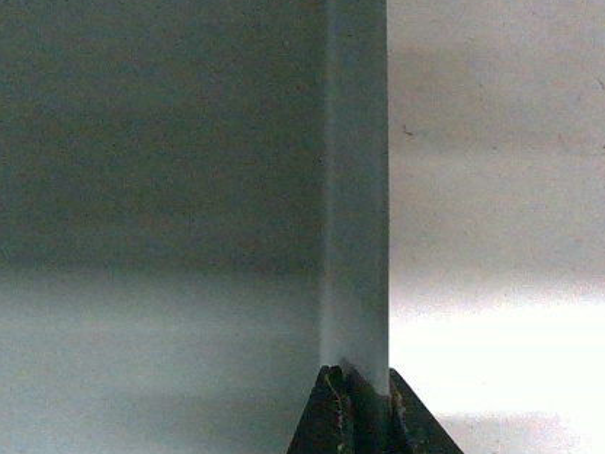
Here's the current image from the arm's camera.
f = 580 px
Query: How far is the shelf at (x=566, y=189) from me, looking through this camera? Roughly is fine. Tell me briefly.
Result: In this image, the depth of the shelf at (x=566, y=189) is roughly 14 cm.
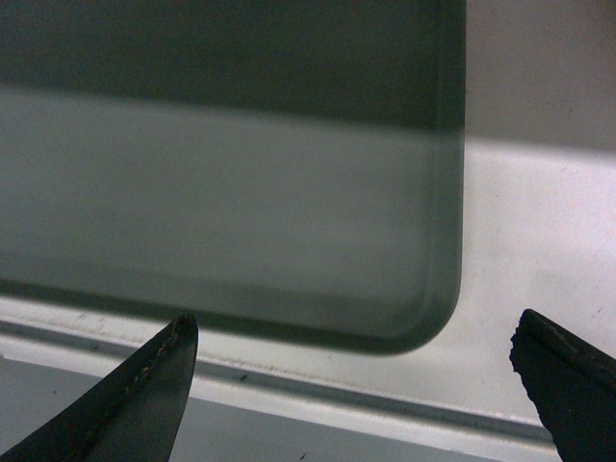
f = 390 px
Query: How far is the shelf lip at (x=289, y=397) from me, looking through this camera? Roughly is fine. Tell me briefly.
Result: In this image, the depth of the shelf lip at (x=289, y=397) is roughly 16 cm.
